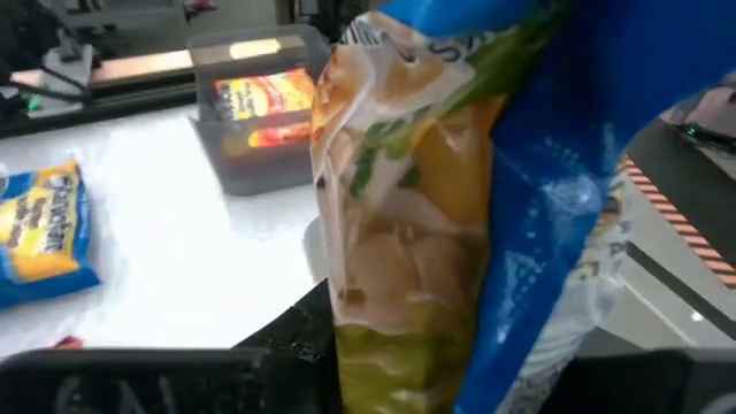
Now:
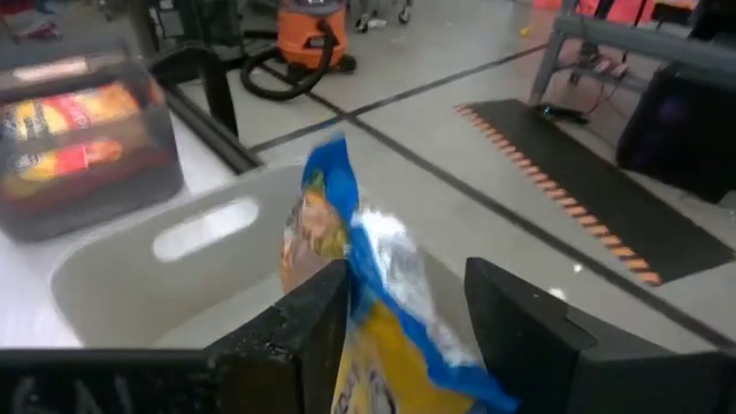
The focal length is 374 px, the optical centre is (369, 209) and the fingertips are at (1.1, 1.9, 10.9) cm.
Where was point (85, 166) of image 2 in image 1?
[280, 138]
